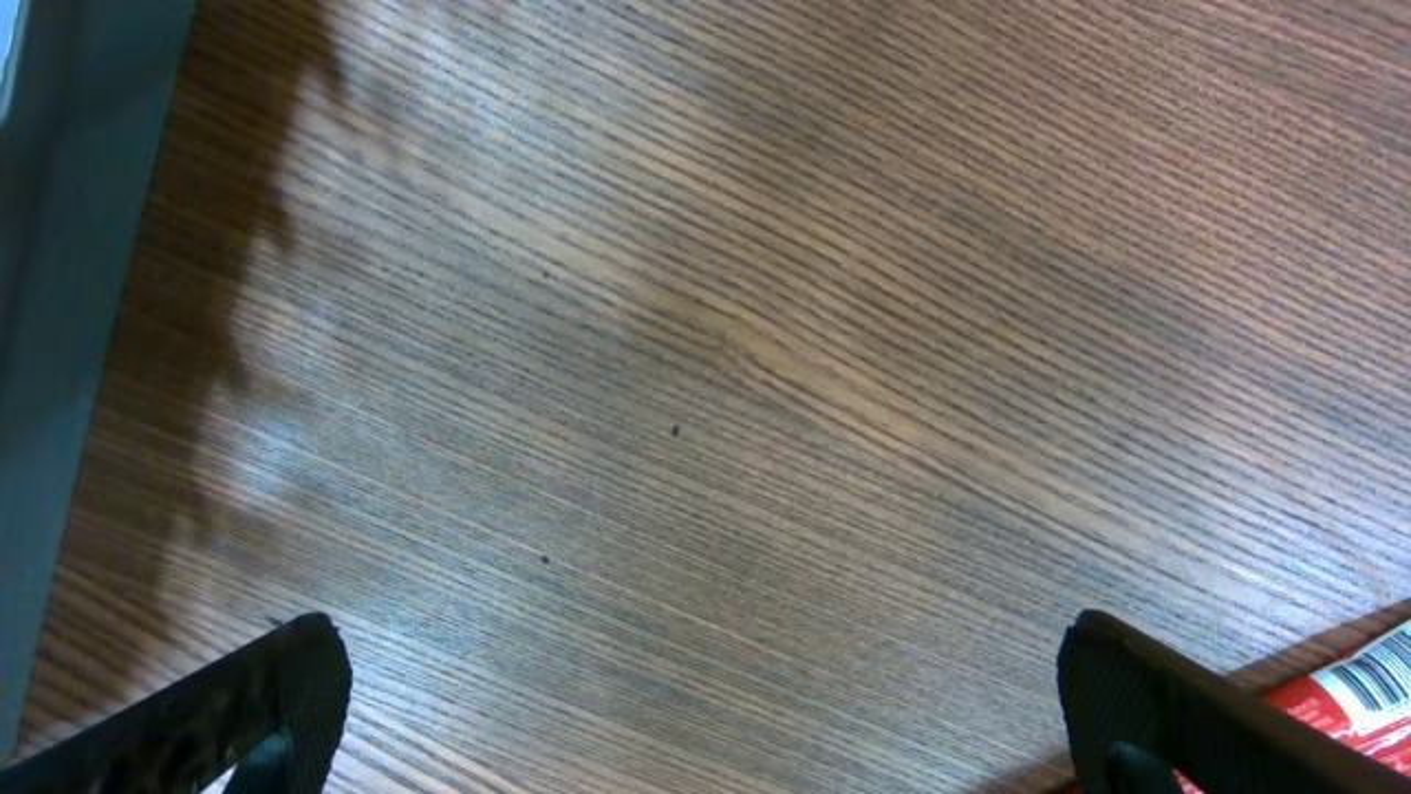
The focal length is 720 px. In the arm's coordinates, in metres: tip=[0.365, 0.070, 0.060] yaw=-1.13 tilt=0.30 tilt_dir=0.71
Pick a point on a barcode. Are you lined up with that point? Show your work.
Barcode: pixel (1374, 673)
Where the gripper would land: (730, 492)
Offset right in the image ≈ 0.143 m
Offset up in the image ≈ -0.037 m
Image right, in the arm's axes = (cos(yaw), sin(yaw)) = (cos(-1.13), sin(-1.13)) = (0.427, -0.904)
Image up, in the arm's axes = (-sin(yaw), cos(yaw)) = (0.904, 0.427)
Move = offset right × image right + offset up × image up = 0.143 × (0.427, -0.904) + (-0.037) × (0.904, 0.427) = (0.028, -0.145) m
New position = tip + move = (0.365, 0.070) + (0.028, -0.145) = (0.393, -0.075) m
Length of the move = √(0.028² + (-0.145)²) = 0.148 m
Lined up (within 0.02 m)? 0.148 ≥ 0.02, so no
